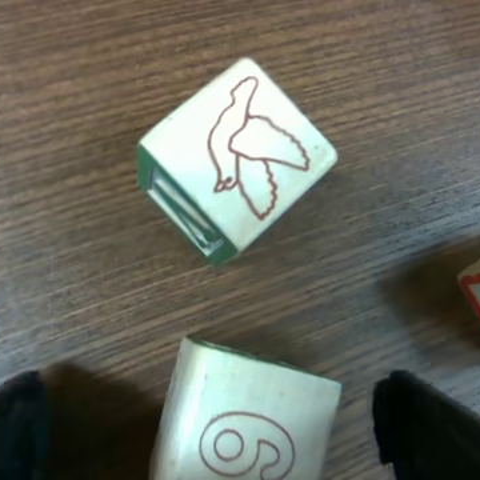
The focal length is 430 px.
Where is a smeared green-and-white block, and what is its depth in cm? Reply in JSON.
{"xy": [236, 154], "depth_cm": 8.5}
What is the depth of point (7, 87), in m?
0.110
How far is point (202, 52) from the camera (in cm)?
12.1
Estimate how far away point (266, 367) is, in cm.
8.1
